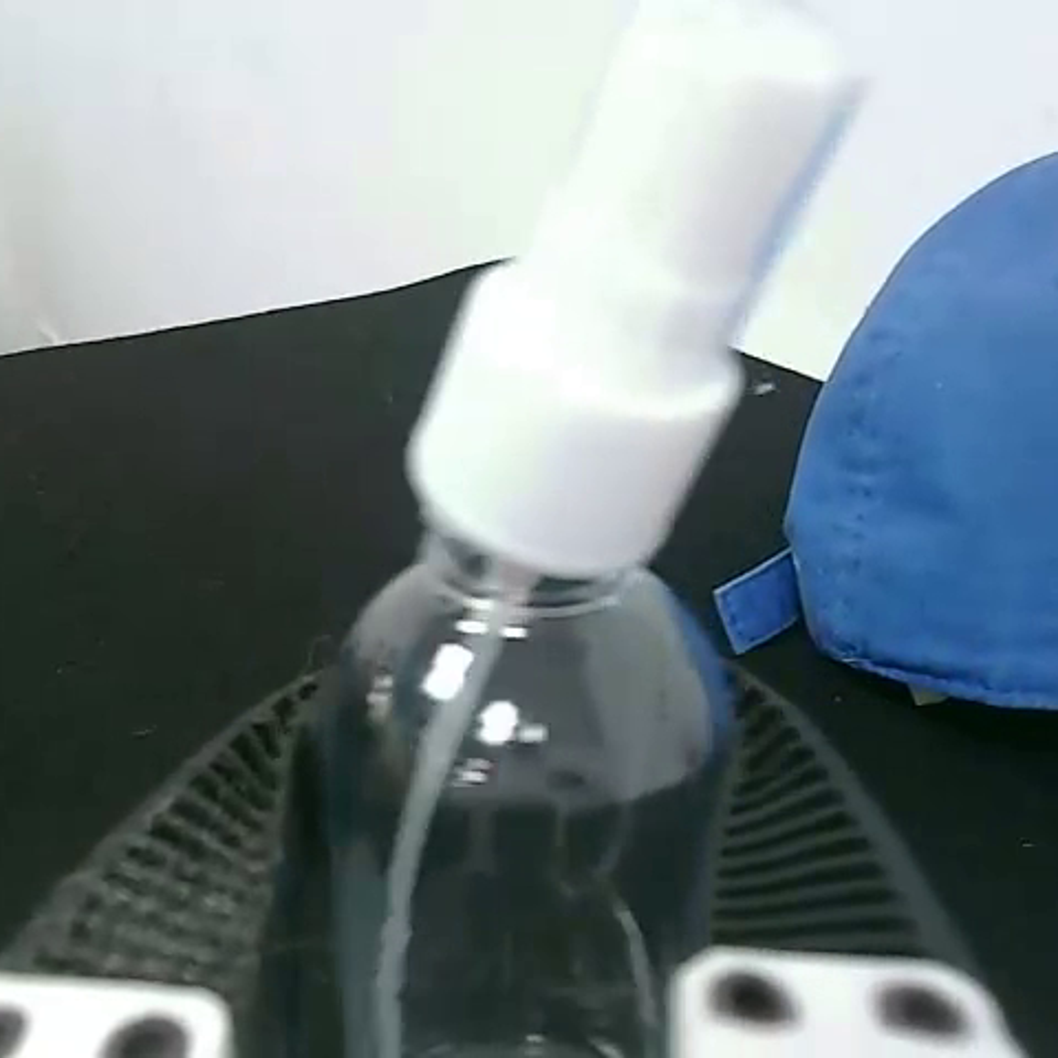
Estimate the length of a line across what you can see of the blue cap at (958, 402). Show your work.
Actual span ≈ 11.2 cm
Edge pixels: (958, 206), (958, 699)
Span in the image = 699 - 206 = 493 px
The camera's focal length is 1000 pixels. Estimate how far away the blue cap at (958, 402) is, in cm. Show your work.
Distance from the camera = focal length × actual span / span in the image = 1000 × 11.2 / 493 = 22.7 cm
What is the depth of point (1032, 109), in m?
0.357
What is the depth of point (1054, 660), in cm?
21.2
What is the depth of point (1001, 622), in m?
0.213
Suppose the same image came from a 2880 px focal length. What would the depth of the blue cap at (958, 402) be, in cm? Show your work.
Distance from the camera = focal length × actual span / span in the image = 2880 × 11.2 / 493 = 65.4 cm
